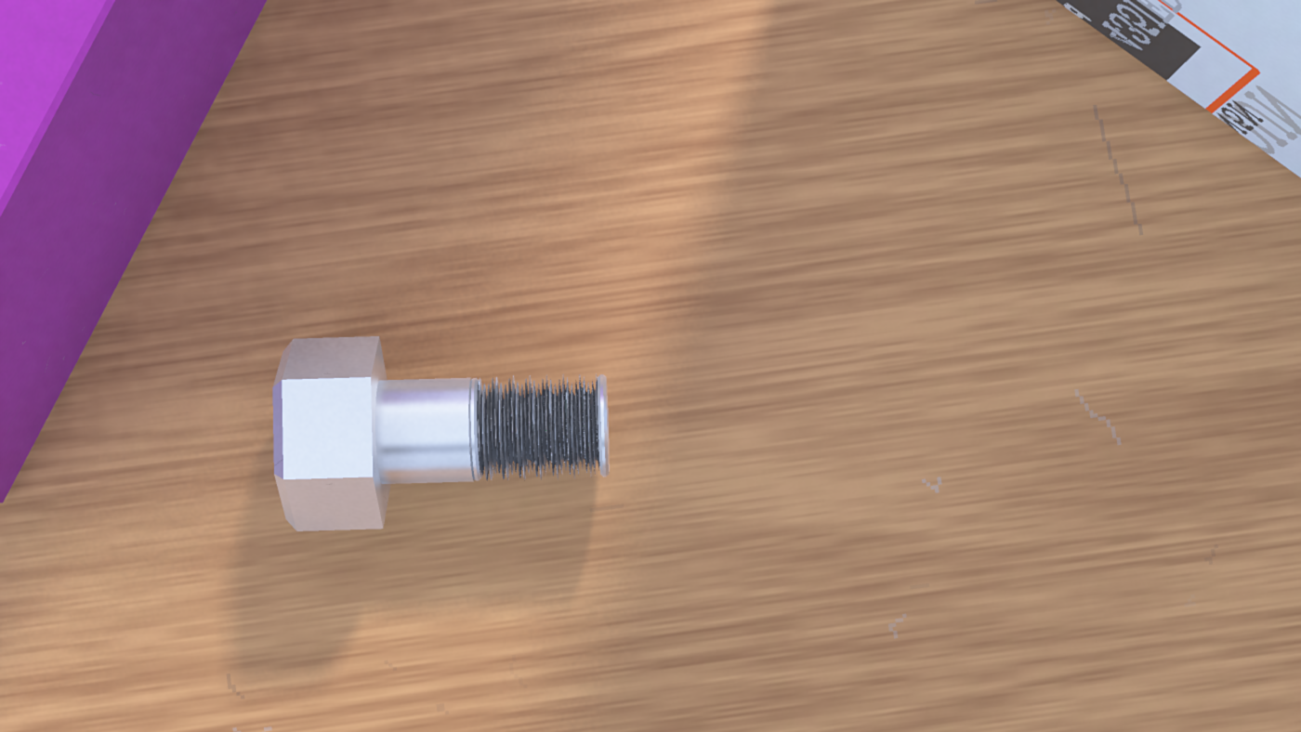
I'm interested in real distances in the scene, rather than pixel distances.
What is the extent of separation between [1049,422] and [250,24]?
138 millimetres

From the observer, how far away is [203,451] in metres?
0.381

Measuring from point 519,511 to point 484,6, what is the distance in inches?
3.12

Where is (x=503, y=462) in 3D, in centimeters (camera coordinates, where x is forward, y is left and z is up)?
(36.5, 2.2, -1.4)

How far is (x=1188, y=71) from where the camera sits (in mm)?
374

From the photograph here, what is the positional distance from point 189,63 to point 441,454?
0.068m

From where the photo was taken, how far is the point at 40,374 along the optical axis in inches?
14.36

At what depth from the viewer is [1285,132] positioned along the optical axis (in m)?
0.369

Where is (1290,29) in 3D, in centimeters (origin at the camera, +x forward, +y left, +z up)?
(33.1, -8.6, 4.5)

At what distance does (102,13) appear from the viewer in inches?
12.38

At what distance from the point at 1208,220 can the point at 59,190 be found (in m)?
0.174

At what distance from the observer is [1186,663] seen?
1.239 ft

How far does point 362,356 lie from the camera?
1.191ft

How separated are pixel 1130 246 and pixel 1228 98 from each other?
2.8 centimetres

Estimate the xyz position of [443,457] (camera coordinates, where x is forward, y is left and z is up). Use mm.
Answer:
(362, 30, -13)

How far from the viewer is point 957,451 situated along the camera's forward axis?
0.380m

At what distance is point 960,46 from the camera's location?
386 mm

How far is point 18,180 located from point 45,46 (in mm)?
17
